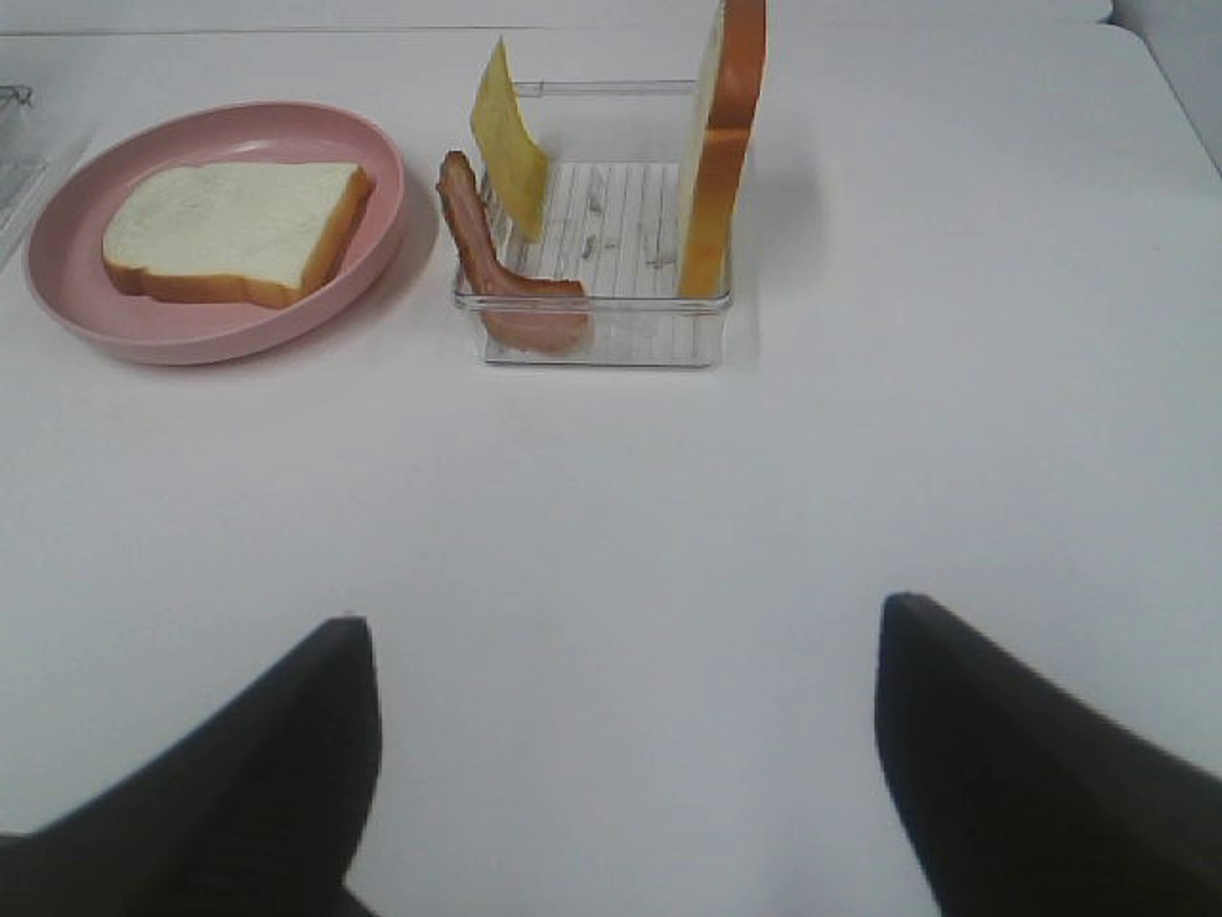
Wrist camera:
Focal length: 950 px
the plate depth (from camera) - 503 mm
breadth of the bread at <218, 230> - 131 mm
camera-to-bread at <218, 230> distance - 521 mm
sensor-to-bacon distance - 462 mm
